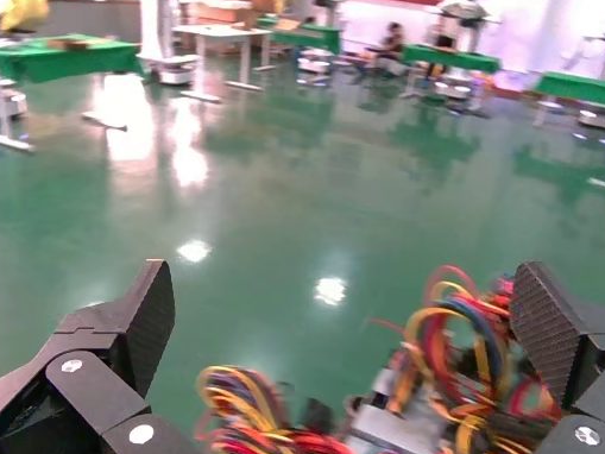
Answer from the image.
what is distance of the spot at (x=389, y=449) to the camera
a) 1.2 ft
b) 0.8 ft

a

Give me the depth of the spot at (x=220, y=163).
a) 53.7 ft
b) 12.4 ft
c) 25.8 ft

b

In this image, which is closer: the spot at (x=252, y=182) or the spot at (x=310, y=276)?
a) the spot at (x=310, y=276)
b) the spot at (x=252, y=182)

a

